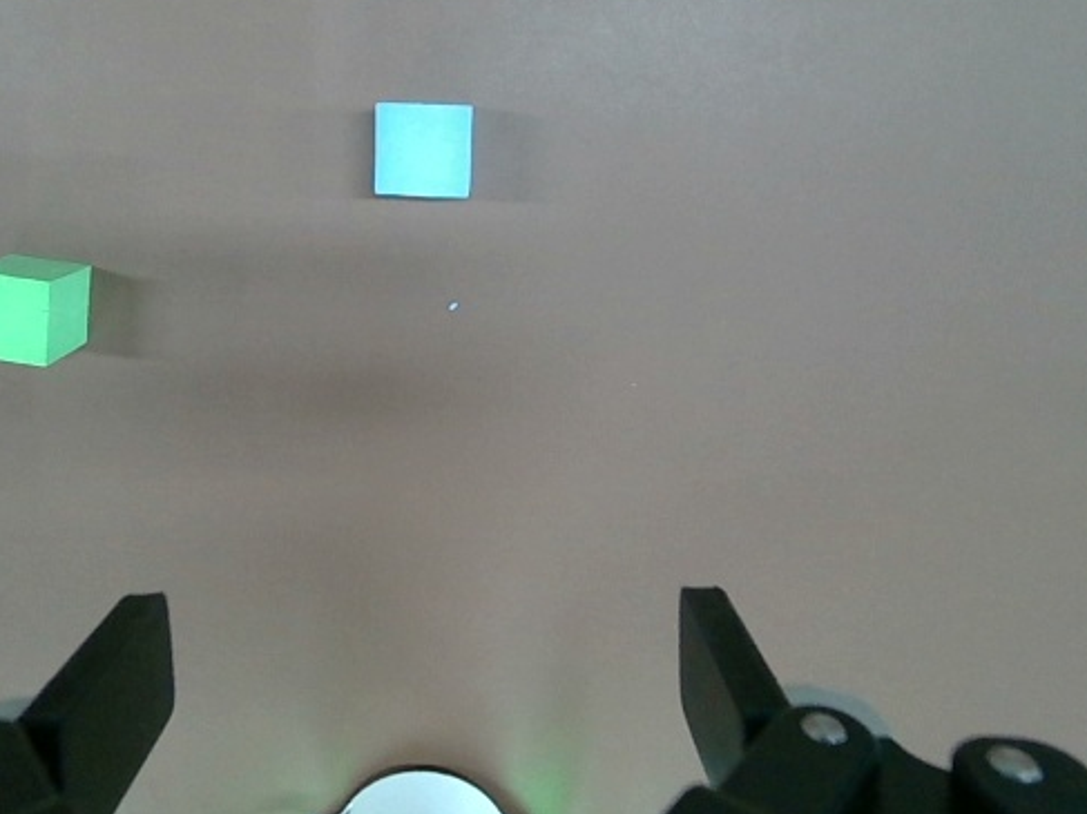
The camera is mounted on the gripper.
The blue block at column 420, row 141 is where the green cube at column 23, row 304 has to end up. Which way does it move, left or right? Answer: Right
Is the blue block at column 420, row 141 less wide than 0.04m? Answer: No
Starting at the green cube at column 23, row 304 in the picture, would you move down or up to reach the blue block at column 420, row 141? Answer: Up
